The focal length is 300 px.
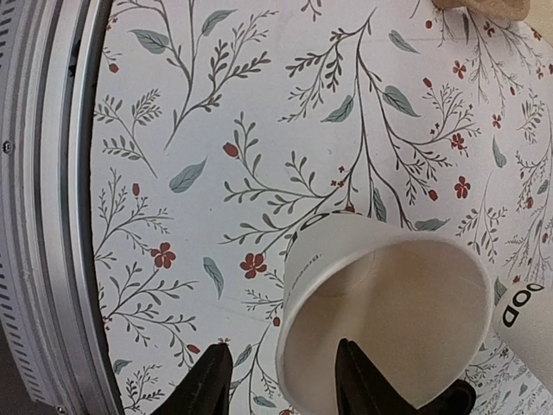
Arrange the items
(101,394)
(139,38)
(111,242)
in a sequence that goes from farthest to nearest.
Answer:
(101,394) → (111,242) → (139,38)

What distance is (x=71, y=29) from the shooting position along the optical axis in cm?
15.8

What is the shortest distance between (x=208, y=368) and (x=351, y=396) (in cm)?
4.1

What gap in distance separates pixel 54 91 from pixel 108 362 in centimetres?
22.8

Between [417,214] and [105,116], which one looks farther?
[417,214]

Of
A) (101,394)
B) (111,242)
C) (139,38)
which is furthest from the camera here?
(101,394)

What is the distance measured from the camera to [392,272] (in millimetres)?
160

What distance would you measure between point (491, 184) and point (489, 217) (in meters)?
0.028

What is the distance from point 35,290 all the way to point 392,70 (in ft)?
1.099

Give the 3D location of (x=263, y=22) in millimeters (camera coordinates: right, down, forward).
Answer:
(-9, -121, 169)

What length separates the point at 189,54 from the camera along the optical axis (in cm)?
17.0

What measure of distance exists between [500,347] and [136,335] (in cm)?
36.3

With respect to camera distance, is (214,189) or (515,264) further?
(515,264)

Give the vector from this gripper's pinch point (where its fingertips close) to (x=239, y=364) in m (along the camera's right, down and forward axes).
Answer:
(-0.032, 0.074, 0.117)

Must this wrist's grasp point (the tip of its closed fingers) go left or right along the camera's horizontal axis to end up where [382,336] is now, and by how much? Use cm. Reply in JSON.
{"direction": "right", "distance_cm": 5.5}

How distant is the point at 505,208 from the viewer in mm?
204

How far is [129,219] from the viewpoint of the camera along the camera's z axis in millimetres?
186

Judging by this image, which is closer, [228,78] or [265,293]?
[228,78]

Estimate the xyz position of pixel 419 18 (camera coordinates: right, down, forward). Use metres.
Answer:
(0.107, -0.141, 0.174)

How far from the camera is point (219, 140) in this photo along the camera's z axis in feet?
0.595

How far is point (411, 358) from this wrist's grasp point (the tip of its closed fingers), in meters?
0.071

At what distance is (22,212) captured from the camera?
0.177 m

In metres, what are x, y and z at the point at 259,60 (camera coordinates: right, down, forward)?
(-0.012, -0.093, 0.174)

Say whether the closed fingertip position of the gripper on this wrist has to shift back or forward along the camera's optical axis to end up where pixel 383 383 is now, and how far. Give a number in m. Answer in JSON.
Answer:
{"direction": "back", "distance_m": 0.029}

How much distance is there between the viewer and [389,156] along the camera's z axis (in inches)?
7.49

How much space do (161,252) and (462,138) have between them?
9.34 inches

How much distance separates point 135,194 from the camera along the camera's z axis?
183 millimetres
